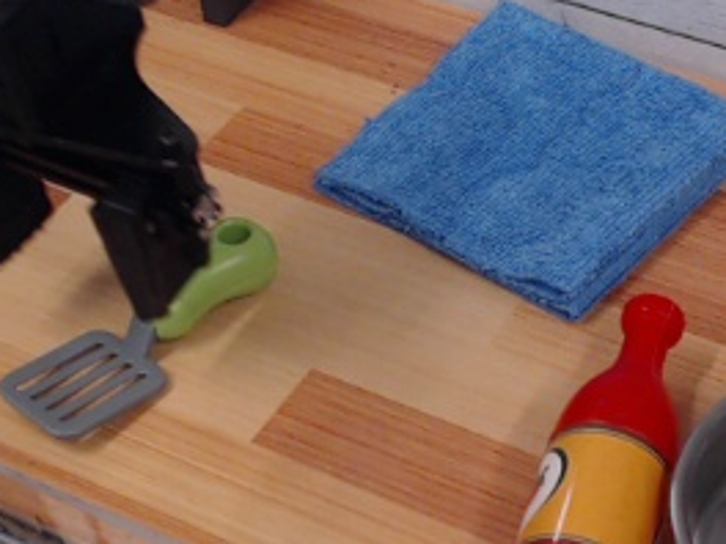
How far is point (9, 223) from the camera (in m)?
0.469
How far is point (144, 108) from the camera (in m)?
0.408
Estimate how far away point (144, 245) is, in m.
0.416
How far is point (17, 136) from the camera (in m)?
0.408
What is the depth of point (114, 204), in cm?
40.9
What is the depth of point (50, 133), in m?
0.405
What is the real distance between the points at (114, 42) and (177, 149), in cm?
4.1
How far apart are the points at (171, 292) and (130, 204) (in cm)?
4.6
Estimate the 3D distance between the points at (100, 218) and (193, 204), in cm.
2.4
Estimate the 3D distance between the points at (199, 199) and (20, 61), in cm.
5.3
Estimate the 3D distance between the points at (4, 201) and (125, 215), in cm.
7.3
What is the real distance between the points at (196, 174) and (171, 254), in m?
0.029
